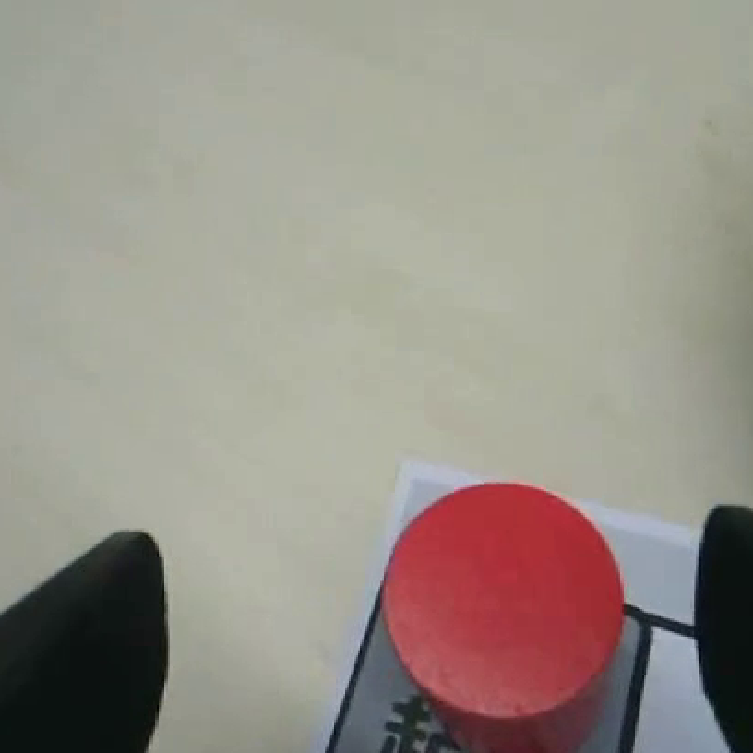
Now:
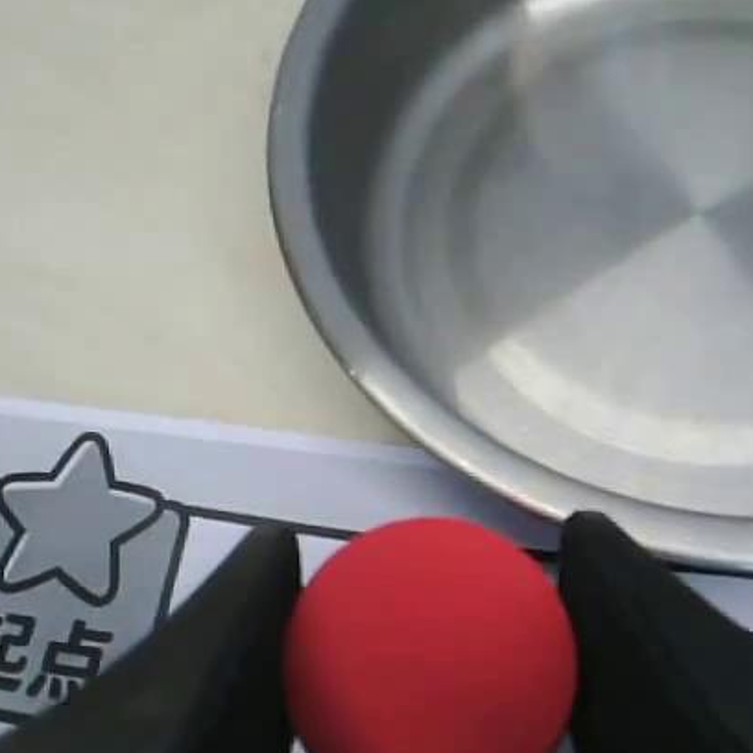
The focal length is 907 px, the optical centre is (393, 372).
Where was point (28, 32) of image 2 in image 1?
[429, 77]
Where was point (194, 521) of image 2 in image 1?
[657, 634]
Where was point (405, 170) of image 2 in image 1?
out of view
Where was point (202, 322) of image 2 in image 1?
[647, 404]
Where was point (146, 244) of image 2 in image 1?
[575, 311]
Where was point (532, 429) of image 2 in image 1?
out of view
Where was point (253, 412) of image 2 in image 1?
hidden
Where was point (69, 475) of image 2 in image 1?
hidden
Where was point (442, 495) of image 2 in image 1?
out of view
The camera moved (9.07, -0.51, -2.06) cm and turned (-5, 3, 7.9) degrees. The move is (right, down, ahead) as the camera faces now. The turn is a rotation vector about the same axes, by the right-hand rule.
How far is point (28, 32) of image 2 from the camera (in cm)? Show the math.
In image 1: (429, 77)
Lens distortion: small
With the camera's turn undone = (429, 77) rotated by (5, -3, -7.9) degrees = (334, -12)
Disparity in x = 334 − 28 = 306 px
Pixels from centre = 334 − 393 = -59 px
Depth = (focal length × move right − pixels from centre × move ahead) ÷ disparity = (907 × 9.07 − (-59) × (-2.06)) ÷ 306 = (8226.49 − 121.54) ÷ 306 = 8104.95 ÷ 306 = 26.5 cm
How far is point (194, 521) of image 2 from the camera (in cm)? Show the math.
In image 1: (657, 634)
Lens distortion: small
With the camera's turn undone = (657, 634) rotated by (5, -3, -7.9) degrees = (629, 513)
Disparity in x = 629 − 194 = 435 px
Pixels from centre = 629 − 393 = 236 px
Depth = (focal length × move right − pixels from centre × move ahead) ÷ disparity = (907 × 9.07 − 236 × (-2.06)) ÷ 435 = (8226.49 − (-486.16)) ÷ 435 = 8712.65 ÷ 435 = 20.0 cm
